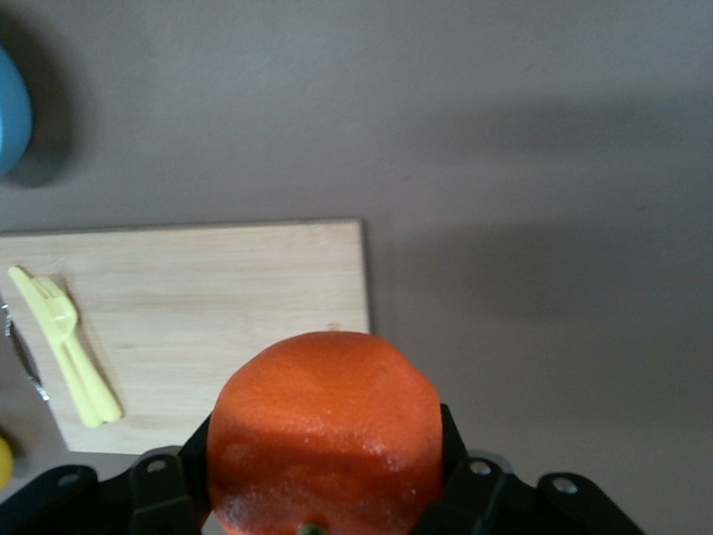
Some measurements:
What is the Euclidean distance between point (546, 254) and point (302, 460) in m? 0.278 metres.
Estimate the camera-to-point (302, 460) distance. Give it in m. 0.106 metres.
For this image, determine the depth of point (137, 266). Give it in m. 0.357 metres.
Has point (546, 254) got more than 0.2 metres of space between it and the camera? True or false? True.
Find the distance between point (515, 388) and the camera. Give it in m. 0.376 metres.
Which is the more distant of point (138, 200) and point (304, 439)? Point (138, 200).
